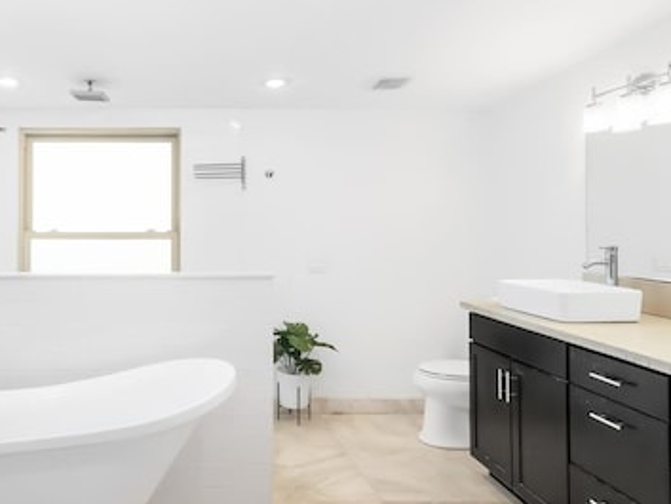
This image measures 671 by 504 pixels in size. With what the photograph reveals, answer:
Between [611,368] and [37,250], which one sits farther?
[37,250]

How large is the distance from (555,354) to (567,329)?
0.13 metres

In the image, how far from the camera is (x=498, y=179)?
4.20 m

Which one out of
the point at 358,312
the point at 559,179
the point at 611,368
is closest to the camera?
the point at 611,368

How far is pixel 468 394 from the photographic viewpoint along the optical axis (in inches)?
133

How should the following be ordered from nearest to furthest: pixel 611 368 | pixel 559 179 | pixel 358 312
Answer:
pixel 611 368, pixel 559 179, pixel 358 312

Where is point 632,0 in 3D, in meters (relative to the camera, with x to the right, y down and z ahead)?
(1.19, -1.03, 2.37)

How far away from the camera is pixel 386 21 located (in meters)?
2.44

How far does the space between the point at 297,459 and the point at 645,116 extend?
2.55 meters

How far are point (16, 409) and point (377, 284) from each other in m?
2.58

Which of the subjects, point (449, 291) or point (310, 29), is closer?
point (310, 29)

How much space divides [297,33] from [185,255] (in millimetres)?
2018

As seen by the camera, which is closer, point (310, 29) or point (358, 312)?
point (310, 29)

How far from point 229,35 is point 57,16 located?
0.76m

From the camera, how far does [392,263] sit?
4.22m

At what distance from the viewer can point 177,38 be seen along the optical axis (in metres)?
2.53

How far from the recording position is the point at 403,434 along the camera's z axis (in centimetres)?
377

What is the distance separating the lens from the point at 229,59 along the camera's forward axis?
9.48 feet

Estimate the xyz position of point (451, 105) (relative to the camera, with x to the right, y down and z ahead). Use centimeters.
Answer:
(82, -107, 409)

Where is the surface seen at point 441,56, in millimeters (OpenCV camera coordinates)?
(550, -1047, 2966)

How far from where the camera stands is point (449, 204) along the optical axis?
4.27m

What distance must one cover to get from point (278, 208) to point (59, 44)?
193 cm

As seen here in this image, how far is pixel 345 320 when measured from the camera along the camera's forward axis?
4170 mm
